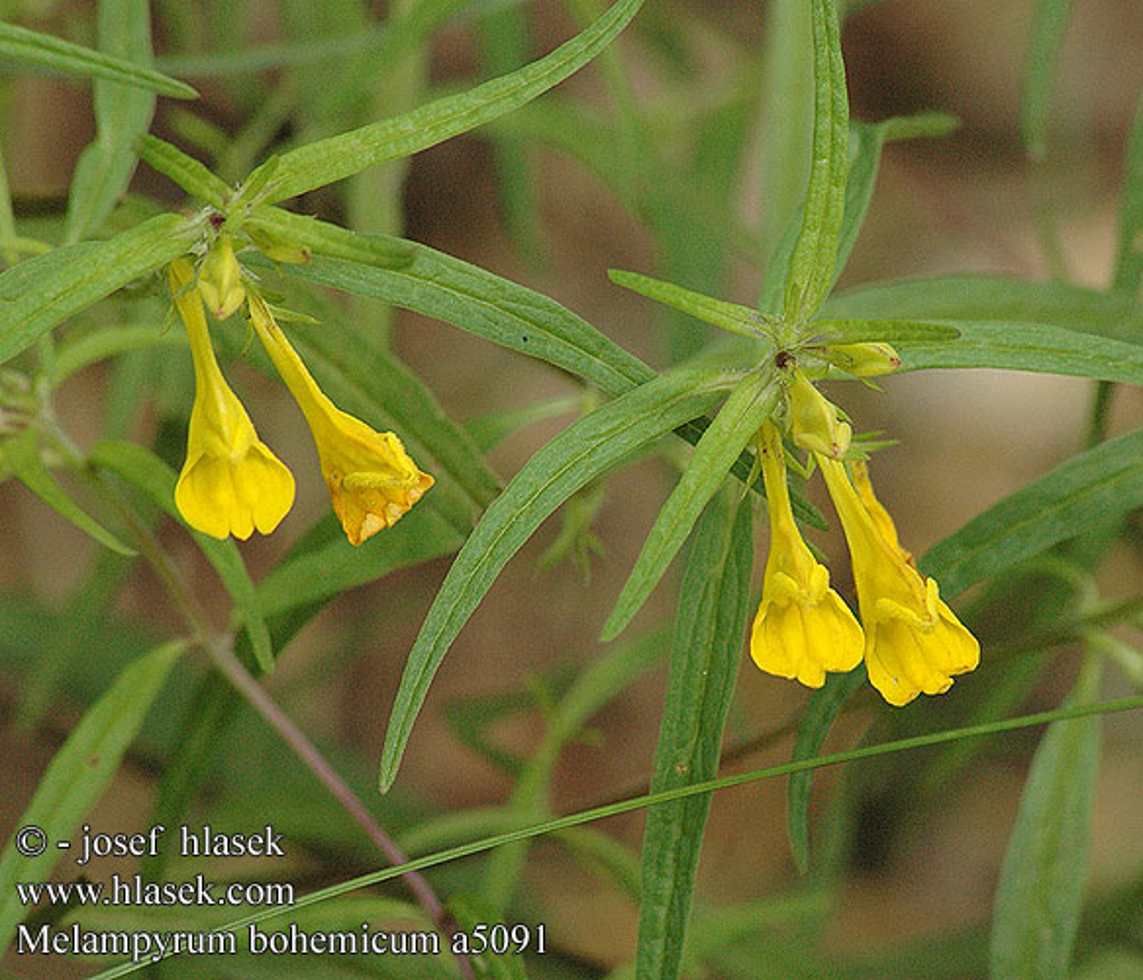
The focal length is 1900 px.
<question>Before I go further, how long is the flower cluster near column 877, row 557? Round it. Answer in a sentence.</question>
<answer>The length of the flower cluster near column 877, row 557 is about 0.02 metres.</answer>
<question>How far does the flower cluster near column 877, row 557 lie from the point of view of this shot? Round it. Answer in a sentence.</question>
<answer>The z-distance from the camera to the flower cluster near column 877, row 557 is 0.12 metres.</answer>
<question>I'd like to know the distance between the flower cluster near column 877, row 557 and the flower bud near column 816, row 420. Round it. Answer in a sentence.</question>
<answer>Going straight from the flower cluster near column 877, row 557 to the flower bud near column 816, row 420 covers 0.01 metres.</answer>
